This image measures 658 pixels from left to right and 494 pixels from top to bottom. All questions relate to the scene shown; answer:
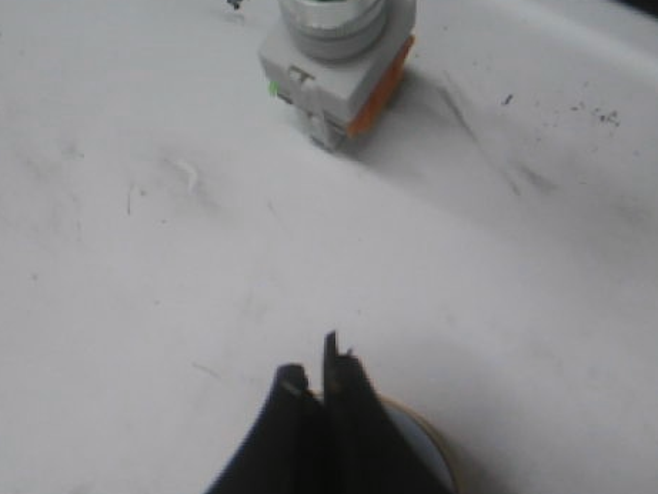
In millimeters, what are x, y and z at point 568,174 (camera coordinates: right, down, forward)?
(75, -23, 224)

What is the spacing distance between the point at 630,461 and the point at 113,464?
14.6 centimetres

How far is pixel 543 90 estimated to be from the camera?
0.23 metres

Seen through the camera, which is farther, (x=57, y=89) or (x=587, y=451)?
(x=57, y=89)

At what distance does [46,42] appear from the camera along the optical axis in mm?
251

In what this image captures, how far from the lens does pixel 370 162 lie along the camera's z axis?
22.9 cm

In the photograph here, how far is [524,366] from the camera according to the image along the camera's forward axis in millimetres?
208

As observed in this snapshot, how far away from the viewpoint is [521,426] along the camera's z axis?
203 mm

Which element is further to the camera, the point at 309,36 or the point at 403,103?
the point at 403,103

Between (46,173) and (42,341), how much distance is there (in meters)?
0.06

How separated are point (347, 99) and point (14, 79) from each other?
5.31 inches

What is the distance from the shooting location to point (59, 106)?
0.24 meters

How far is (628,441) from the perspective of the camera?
0.659 feet

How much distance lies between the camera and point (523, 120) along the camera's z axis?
0.753ft

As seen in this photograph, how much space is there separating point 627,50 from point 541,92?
3.2 cm

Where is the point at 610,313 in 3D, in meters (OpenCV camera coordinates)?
(0.082, 0.019, 0.211)

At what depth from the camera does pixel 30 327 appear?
22.1cm

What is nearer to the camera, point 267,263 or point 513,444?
point 513,444

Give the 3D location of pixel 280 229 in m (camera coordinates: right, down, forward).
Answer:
(-0.016, -0.006, 0.225)

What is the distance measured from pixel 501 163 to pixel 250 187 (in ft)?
0.27

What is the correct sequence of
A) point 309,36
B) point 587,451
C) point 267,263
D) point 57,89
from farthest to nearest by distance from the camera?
point 57,89
point 267,263
point 587,451
point 309,36

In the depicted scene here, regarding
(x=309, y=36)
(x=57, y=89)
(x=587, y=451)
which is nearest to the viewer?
(x=309, y=36)
